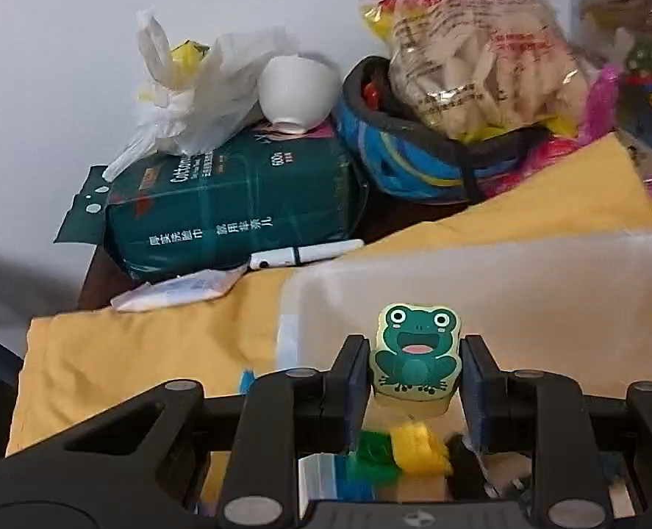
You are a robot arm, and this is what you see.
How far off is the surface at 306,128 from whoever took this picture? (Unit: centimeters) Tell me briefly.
Approximately 60.0 centimeters.
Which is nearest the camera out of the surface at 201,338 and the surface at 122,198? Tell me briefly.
The surface at 201,338 is closest.
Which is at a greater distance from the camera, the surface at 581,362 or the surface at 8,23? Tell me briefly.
The surface at 8,23 sits farther back.
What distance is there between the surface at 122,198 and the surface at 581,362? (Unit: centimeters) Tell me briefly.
About 45.2 centimeters.
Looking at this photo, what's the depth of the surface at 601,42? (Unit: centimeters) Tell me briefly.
Looks like 57.2 centimeters.
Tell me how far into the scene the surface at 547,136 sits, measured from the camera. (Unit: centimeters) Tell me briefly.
Approximately 56.0 centimeters.
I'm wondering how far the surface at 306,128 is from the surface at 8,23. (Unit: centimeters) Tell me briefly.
42.1 centimeters
